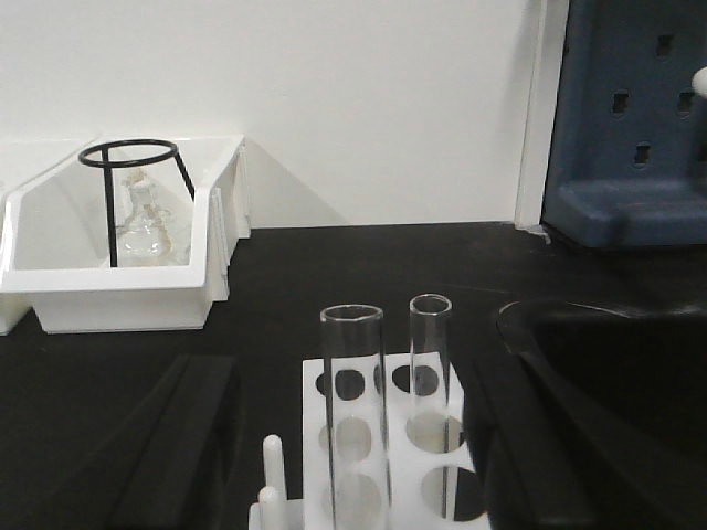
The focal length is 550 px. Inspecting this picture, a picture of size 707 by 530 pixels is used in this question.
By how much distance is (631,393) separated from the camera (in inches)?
19.13

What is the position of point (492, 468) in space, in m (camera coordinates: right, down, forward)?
(0.022, 0.035, 0.088)

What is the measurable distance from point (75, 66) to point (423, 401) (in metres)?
0.529

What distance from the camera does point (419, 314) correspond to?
0.639 feet

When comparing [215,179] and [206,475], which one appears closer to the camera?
[206,475]

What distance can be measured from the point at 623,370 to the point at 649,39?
1.067ft

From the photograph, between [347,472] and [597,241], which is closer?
[347,472]

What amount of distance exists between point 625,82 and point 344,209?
0.323m

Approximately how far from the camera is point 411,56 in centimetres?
57.4

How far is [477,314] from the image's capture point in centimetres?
46.8

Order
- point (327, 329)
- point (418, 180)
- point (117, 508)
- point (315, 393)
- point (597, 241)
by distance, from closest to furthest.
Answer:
1. point (117, 508)
2. point (327, 329)
3. point (315, 393)
4. point (597, 241)
5. point (418, 180)

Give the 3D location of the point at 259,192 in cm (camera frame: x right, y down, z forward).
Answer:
(-10.7, -6.3, 63.0)

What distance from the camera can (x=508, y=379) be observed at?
3.91 inches

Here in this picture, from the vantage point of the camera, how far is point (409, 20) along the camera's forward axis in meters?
0.560

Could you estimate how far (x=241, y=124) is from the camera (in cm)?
59.7

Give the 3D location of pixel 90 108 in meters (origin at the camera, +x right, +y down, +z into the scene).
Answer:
(-0.276, -0.146, 0.585)

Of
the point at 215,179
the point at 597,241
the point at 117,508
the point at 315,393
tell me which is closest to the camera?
the point at 117,508

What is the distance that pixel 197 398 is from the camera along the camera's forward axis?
93 millimetres

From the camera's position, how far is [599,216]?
535 mm

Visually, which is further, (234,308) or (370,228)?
(370,228)

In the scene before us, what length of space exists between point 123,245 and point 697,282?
51.8 cm

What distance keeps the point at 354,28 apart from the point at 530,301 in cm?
32.3

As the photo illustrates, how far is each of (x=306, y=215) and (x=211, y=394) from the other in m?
0.553
